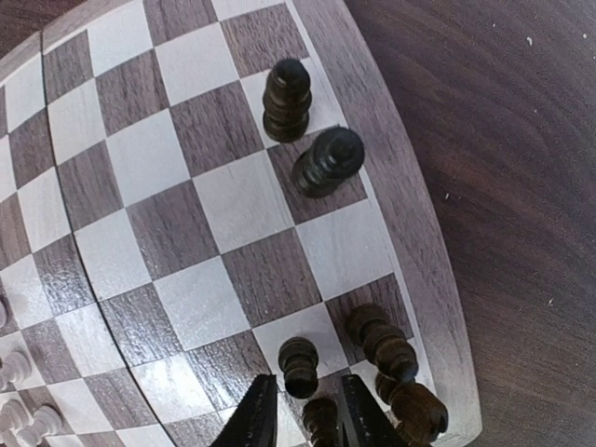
Compute the distance from the fingertips to the square wooden chessboard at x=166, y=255. Use m. Return JSON.
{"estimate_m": 0.070}
